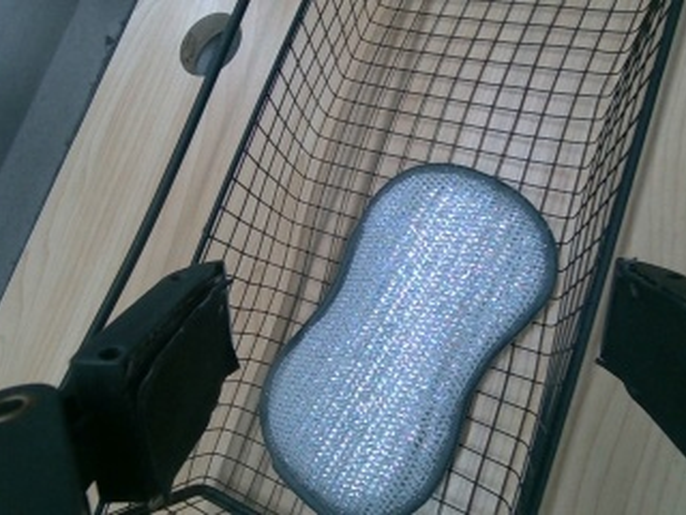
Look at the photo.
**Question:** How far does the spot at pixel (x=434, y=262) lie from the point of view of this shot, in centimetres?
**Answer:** ~21.6 centimetres

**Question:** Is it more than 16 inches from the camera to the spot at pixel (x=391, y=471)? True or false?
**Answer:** False

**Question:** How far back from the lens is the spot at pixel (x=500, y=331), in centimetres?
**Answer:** ~20.3 centimetres

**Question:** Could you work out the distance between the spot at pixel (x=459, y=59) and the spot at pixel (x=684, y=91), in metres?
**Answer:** ~0.113 metres

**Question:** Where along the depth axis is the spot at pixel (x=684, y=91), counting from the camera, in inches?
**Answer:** ~8.5 inches

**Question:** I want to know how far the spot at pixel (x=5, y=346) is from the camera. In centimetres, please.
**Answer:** ~32.5 centimetres

